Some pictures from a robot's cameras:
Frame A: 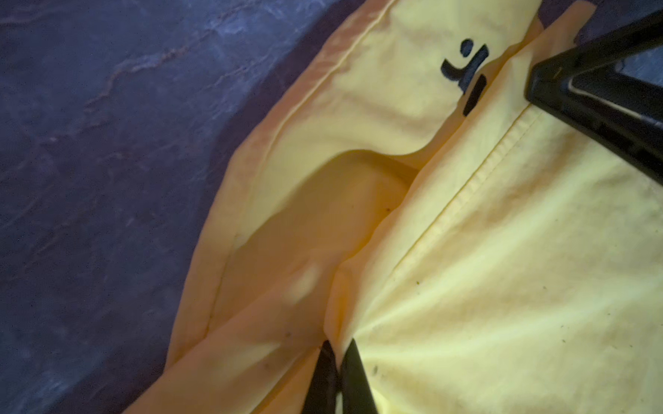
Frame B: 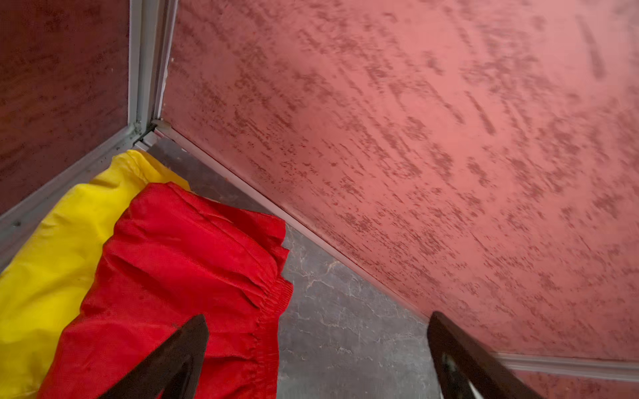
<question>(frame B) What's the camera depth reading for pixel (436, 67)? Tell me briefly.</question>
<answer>About 24.4 centimetres.</answer>
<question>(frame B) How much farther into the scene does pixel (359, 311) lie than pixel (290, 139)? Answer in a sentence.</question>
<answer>Depth difference is 15.9 centimetres.</answer>
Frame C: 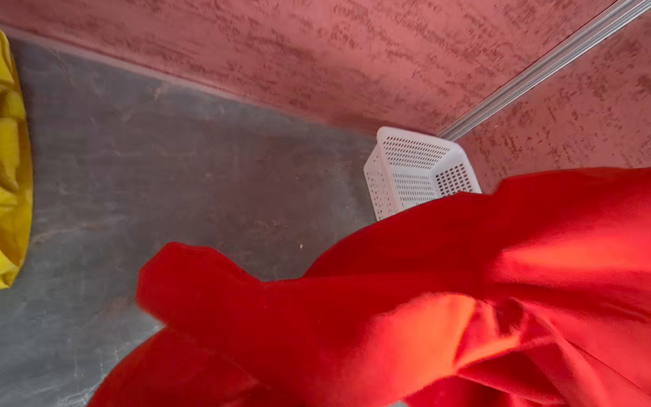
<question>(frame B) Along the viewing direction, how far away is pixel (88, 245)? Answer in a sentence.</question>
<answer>Its depth is about 27.5 centimetres.</answer>
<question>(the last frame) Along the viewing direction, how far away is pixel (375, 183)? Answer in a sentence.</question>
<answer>That's 61.0 centimetres.</answer>
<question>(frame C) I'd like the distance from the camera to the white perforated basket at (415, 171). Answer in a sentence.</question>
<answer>The white perforated basket at (415, 171) sits about 77.0 centimetres away.</answer>
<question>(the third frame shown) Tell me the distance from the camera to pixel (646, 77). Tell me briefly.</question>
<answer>Estimated at 50.3 centimetres.</answer>
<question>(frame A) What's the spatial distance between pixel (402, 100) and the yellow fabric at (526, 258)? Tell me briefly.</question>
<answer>About 8.5 centimetres, straight-line.</answer>
